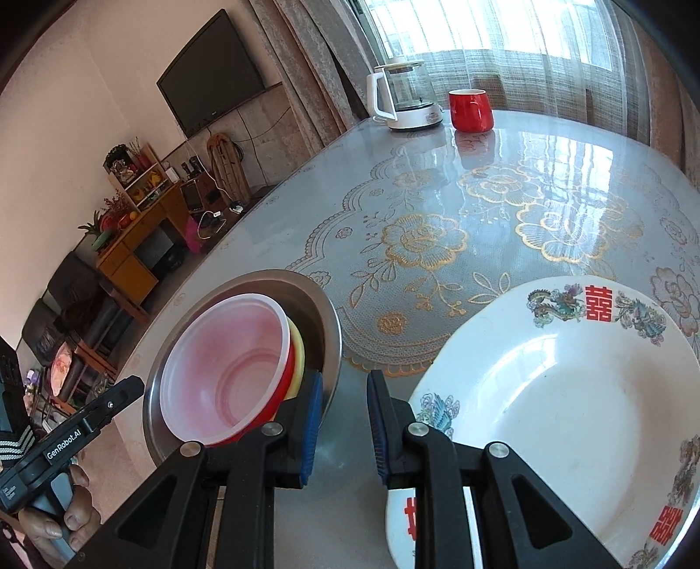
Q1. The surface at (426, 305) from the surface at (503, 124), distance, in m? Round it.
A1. 0.54 m

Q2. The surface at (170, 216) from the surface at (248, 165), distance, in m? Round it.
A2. 1.18 m

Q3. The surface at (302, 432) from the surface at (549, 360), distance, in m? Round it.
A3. 0.13 m

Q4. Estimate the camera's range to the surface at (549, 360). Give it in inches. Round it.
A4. 5 in

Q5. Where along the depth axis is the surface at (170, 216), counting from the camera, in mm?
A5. 2110 mm

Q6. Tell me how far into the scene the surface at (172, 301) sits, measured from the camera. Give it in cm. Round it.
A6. 36 cm

